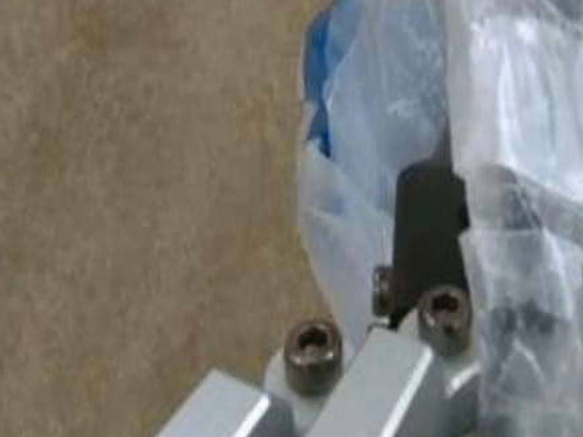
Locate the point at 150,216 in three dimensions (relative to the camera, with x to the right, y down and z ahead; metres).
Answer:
(-0.083, -0.002, 0.429)

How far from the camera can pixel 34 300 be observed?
0.416m

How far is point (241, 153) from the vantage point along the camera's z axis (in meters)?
0.439

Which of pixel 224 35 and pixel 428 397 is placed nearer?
pixel 428 397

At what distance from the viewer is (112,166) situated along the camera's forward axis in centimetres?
43.5

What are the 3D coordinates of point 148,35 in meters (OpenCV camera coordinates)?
(-0.091, -0.091, 0.456)

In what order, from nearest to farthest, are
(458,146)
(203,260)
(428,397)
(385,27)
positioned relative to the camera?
(428,397) → (458,146) → (385,27) → (203,260)

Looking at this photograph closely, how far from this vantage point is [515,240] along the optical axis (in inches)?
3.96

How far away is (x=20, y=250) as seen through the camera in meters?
0.422

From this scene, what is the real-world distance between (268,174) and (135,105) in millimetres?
90

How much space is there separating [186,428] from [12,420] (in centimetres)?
35.1

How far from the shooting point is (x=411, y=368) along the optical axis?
0.086 m

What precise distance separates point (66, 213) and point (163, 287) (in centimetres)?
6.7

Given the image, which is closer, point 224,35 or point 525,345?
point 525,345

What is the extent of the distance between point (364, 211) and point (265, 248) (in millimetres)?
252

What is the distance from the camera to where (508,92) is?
0.104 m

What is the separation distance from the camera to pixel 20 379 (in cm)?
40.7

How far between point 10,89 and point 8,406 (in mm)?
144

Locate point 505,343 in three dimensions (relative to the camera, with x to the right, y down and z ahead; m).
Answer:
(0.032, 0.014, 0.096)

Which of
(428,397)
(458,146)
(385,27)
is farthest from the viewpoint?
(385,27)

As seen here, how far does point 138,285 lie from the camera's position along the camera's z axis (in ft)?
1.376

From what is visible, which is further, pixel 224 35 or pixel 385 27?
pixel 224 35

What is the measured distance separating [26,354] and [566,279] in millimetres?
367
